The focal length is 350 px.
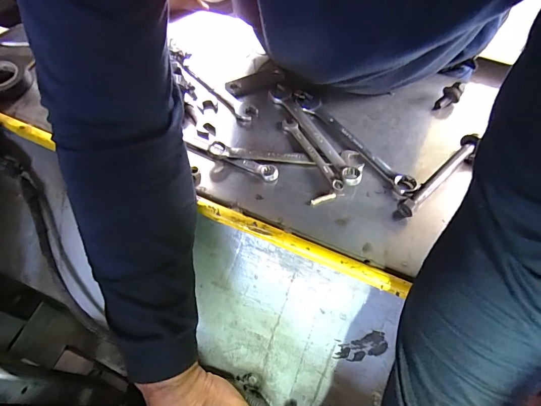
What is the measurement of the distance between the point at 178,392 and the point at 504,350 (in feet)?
0.851

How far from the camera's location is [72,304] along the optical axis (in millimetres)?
439

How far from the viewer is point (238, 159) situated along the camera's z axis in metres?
0.378

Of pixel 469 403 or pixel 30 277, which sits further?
pixel 30 277

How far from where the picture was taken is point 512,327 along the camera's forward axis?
0.731 ft

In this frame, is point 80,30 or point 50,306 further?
point 50,306

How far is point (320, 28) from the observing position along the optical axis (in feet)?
0.861

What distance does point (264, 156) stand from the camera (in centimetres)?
38.0

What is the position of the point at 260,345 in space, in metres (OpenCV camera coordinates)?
(-0.012, 0.164, 0.399)

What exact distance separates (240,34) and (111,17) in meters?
0.519

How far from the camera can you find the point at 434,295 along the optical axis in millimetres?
261

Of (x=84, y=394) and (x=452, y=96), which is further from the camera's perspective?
(x=84, y=394)

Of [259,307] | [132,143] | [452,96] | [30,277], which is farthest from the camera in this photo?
[30,277]

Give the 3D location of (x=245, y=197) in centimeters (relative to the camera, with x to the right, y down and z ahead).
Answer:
(-2.7, -0.6, 36.0)

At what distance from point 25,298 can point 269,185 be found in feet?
1.763

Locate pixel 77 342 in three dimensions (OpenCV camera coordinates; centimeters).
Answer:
(-31.3, 22.6, 56.0)

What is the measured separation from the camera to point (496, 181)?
0.227 metres

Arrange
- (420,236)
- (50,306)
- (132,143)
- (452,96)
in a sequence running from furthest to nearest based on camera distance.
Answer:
1. (50,306)
2. (452,96)
3. (420,236)
4. (132,143)

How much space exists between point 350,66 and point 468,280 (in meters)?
0.198

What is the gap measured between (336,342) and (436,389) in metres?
0.129

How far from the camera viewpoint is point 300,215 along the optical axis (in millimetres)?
352

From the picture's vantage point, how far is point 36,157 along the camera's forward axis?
0.418 metres

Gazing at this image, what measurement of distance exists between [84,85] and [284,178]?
20.4 cm
